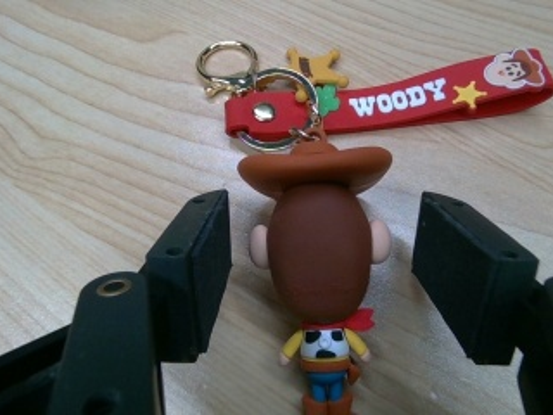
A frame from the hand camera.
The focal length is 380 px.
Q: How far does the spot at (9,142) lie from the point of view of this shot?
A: Roughly 0.138 meters.
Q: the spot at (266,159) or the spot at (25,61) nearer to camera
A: the spot at (266,159)
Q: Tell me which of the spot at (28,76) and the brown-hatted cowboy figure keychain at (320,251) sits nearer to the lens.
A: The brown-hatted cowboy figure keychain at (320,251), by the look of it.
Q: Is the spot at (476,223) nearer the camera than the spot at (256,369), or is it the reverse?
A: Going with the spot at (476,223).
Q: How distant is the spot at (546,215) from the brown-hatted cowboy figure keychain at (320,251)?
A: About 0.078 meters apart.
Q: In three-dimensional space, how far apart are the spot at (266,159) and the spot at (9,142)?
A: About 0.107 meters apart.
